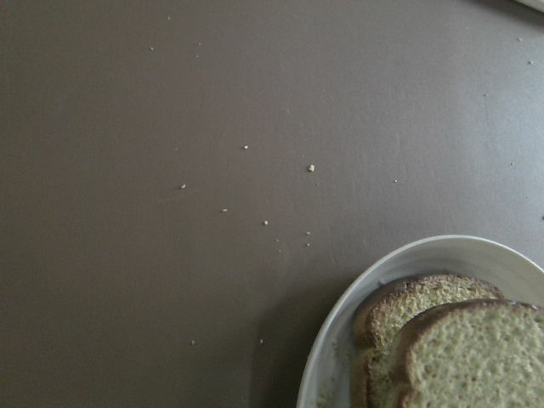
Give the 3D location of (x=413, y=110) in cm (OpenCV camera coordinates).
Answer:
(9.4, -6.4, 26.3)

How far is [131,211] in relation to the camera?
196 mm

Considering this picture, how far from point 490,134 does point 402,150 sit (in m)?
0.078

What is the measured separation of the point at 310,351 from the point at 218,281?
0.202 ft

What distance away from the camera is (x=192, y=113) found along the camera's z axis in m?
0.215

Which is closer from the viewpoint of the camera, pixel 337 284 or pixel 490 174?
pixel 337 284

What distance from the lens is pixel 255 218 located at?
0.215 m

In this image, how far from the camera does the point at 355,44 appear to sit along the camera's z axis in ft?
0.851

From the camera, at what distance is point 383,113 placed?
0.838 feet

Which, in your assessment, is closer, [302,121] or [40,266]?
[40,266]

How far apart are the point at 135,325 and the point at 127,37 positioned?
150 mm

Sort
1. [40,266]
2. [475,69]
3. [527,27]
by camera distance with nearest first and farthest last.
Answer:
[40,266] < [475,69] < [527,27]

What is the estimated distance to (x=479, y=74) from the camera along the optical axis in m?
0.290

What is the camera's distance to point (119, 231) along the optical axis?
7.57 inches

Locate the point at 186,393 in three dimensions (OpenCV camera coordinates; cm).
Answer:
(-4.1, 8.9, 18.7)

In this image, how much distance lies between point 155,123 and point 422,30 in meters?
0.200

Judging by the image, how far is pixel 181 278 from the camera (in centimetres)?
19.7

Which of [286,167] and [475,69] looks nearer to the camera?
[286,167]

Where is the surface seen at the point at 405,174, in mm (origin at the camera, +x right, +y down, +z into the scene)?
(84, -20, 251)

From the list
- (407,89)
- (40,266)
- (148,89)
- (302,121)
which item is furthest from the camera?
(407,89)

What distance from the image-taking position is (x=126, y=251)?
7.54 inches

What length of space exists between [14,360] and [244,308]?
0.104 meters

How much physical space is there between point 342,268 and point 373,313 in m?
0.034
